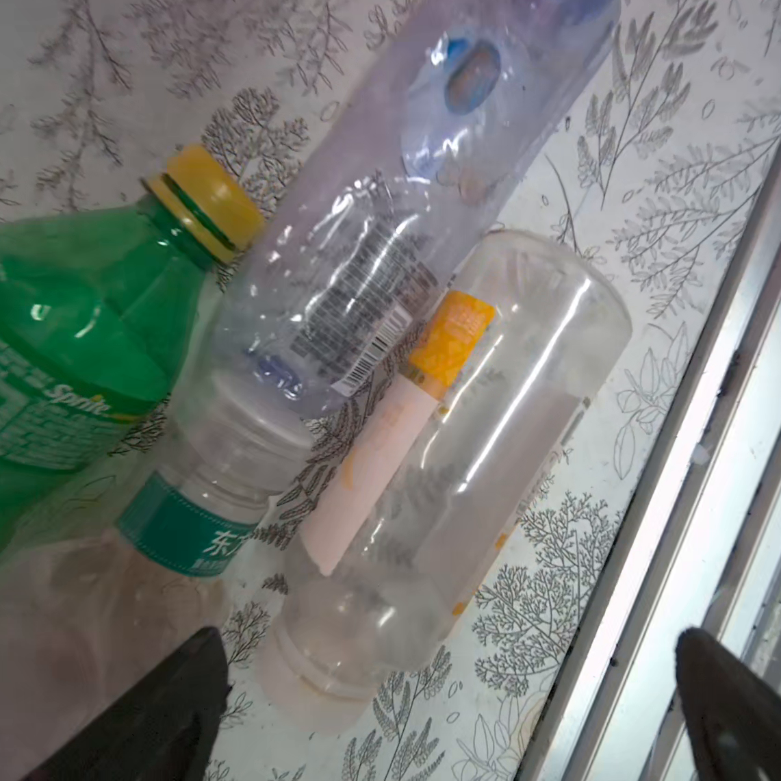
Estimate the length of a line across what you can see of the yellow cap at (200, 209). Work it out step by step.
Physical span ≈ 2.0 cm
Endpoints: (183, 226), (233, 179)
Span in the image = sqrt((233 - 183)^2 + (226 - 179)^2) = 69 px
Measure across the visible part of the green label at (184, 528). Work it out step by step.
Physical span ≈ 1.8 cm
Endpoints: (165, 566), (196, 506)
Span in the image = sqrt((196 - 165)^2 + (566 - 506)^2) = 68 px
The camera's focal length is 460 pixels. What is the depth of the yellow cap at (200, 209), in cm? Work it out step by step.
Distance from the camera = focal length * physical span / span in the image = 460 * 2.0 / 69 = 13.3 cm
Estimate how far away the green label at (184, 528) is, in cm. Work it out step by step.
Distance from the camera = focal length * physical span / span in the image = 460 * 1.8 / 68 = 12.2 cm
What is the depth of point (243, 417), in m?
0.134
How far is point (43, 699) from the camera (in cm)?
11.8
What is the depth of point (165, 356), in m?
0.146
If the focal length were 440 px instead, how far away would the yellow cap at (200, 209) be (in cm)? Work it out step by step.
Distance from the camera = focal length * physical span / span in the image = 440 * 2.0 / 69 = 12.8 cm
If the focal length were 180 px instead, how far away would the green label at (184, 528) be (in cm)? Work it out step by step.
Distance from the camera = focal length * physical span / span in the image = 180 * 1.8 / 68 = 4.8 cm
